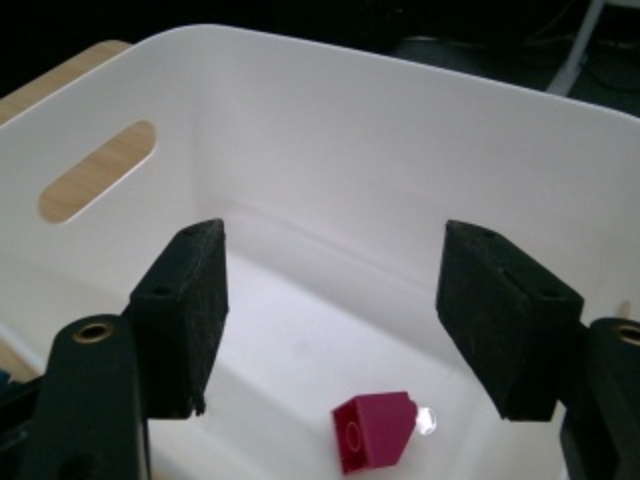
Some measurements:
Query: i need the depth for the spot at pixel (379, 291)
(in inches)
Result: 11.5 inches
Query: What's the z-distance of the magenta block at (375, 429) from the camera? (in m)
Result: 0.220 metres
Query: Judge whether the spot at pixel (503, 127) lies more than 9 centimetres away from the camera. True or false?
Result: True
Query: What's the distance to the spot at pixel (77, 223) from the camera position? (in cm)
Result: 23.6 centimetres
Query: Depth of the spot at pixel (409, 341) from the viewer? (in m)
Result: 0.269 metres
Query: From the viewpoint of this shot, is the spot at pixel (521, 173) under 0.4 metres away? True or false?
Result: True
